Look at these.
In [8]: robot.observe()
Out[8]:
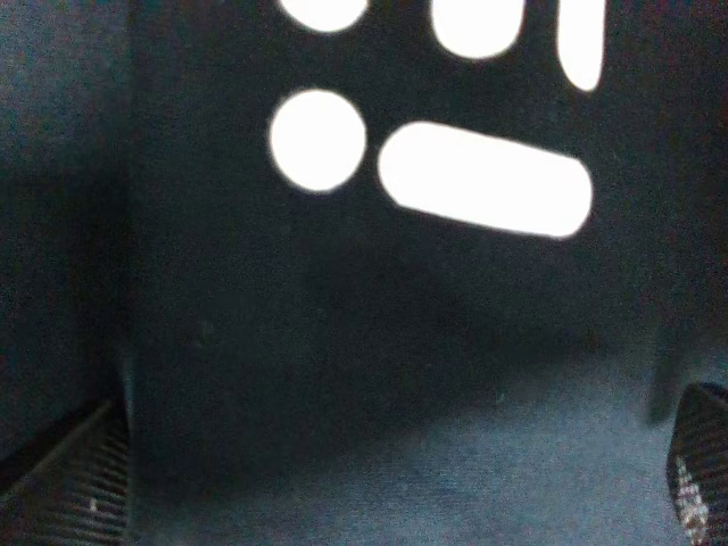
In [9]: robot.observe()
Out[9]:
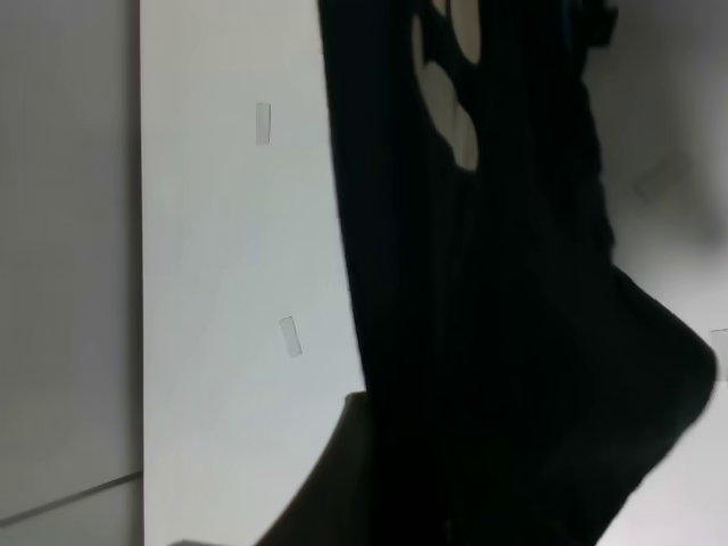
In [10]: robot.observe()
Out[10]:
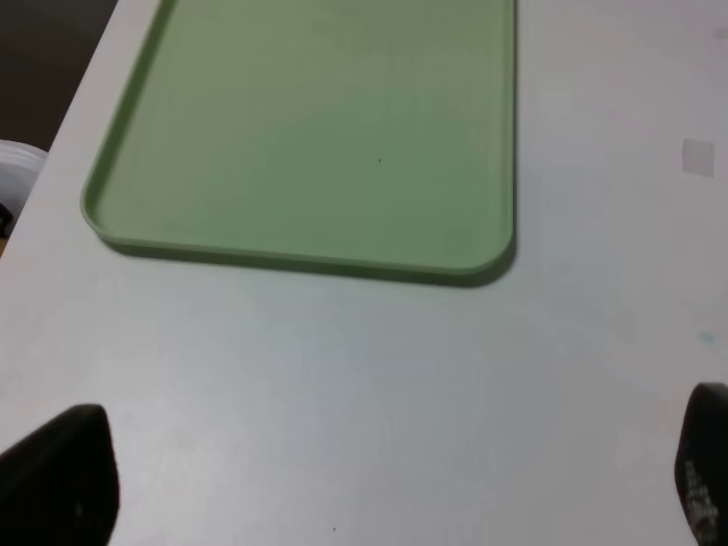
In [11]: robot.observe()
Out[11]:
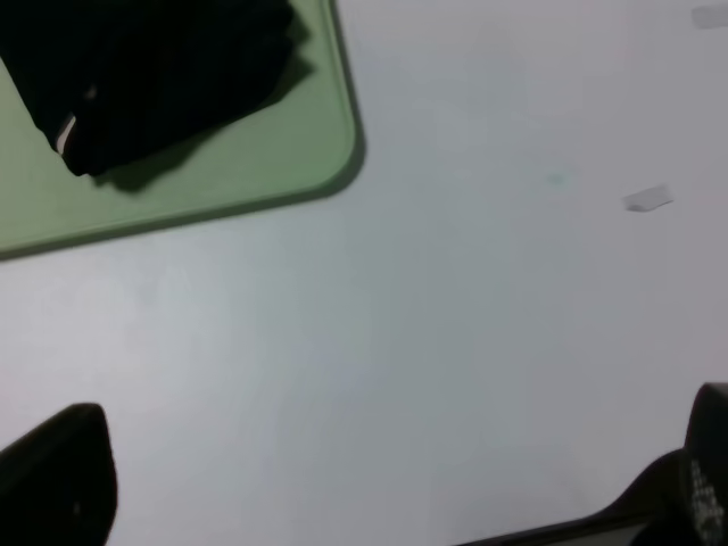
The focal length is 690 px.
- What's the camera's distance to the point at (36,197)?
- 405 millimeters
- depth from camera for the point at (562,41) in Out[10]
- 519 millimeters
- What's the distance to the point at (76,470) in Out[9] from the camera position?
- 612 millimeters
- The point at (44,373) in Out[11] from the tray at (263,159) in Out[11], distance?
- 171 millimeters
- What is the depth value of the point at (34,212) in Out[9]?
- 551 millimeters
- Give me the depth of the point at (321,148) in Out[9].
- 508 millimeters
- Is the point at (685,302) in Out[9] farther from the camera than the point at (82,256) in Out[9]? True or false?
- False
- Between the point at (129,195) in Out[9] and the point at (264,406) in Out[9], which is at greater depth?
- The point at (129,195) in Out[9]
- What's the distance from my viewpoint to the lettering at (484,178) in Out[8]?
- 120 millimeters
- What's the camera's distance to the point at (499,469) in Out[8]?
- 137 millimeters
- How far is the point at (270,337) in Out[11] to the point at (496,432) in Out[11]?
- 135 millimeters
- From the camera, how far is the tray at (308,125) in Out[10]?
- 470 millimeters
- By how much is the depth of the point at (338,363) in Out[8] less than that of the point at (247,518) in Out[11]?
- 245 millimeters
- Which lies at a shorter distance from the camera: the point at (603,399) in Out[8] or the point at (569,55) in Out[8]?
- The point at (569,55) in Out[8]
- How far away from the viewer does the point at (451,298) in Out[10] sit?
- 403 millimeters
